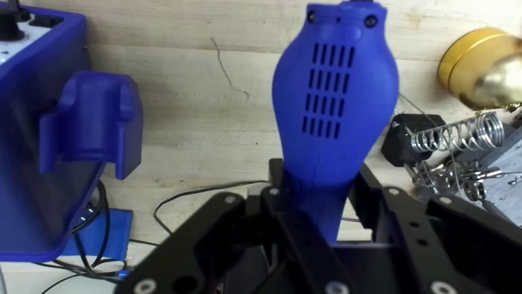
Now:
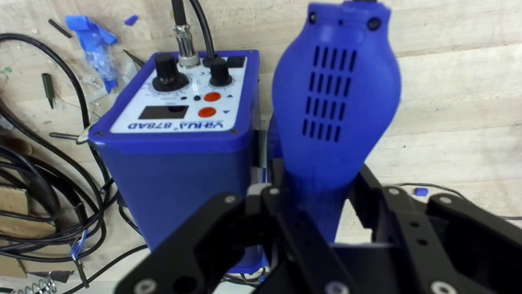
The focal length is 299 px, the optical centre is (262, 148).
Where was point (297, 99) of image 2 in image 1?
moved
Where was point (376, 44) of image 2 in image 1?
moved
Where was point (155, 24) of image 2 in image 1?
out of view
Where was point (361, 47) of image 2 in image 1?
moved
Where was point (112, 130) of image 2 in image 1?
out of view
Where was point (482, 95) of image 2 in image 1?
hidden
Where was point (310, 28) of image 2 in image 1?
moved
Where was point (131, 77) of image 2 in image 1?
out of view
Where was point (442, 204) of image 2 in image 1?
on the gripper
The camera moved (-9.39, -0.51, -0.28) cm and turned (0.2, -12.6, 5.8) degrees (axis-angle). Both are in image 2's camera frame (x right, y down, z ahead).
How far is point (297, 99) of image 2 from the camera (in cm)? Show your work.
Same point in image 1: it moved, so can't triangulate
Depth by eye ≈ 13.0 cm
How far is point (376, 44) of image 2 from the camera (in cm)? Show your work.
Same point in image 1: it moved, so can't triangulate
Depth by eye ≈ 11.4 cm
